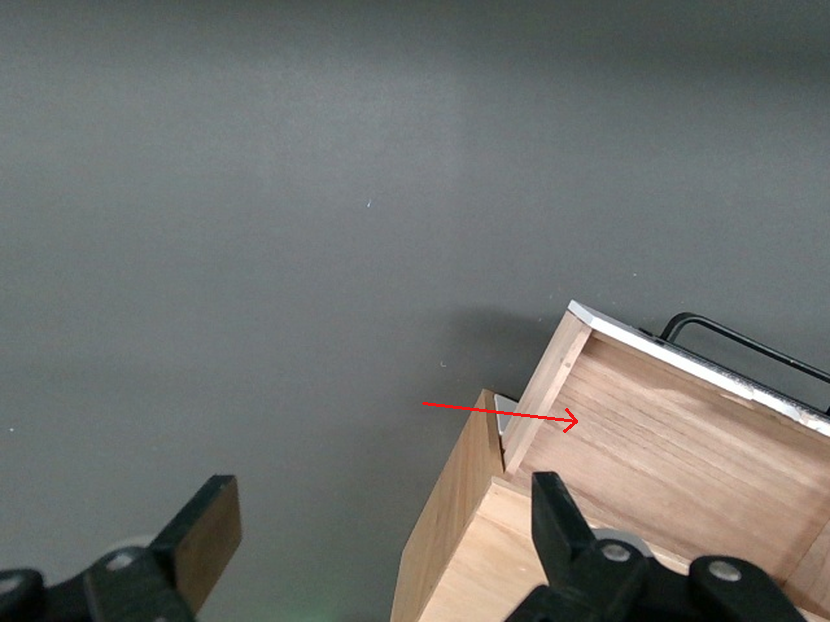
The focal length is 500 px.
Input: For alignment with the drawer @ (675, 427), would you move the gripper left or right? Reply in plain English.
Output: Right.
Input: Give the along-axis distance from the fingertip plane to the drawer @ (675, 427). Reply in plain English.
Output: Still 11.7 inches.
